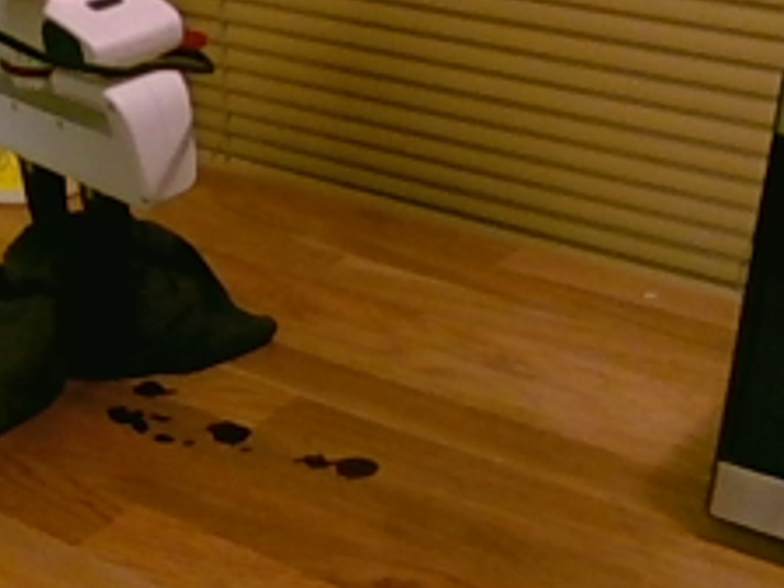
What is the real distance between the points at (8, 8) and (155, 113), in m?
0.096
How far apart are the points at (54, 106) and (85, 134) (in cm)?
3.3
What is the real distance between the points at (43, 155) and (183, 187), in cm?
10.6
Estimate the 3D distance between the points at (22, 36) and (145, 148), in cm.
8.9
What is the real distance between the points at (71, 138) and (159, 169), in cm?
7.1
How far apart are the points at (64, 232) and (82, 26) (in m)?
0.173
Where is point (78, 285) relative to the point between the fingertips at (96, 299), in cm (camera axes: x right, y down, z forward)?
-1.2, -1.0, 0.6
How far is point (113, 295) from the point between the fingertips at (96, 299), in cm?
2.9
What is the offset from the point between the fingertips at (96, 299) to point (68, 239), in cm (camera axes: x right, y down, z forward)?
-1.6, -3.6, -1.4
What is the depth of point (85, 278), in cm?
89.5
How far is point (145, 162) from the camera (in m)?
0.743
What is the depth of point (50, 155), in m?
0.814
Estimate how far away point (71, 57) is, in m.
0.726
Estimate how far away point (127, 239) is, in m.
0.844
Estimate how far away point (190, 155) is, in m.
0.762
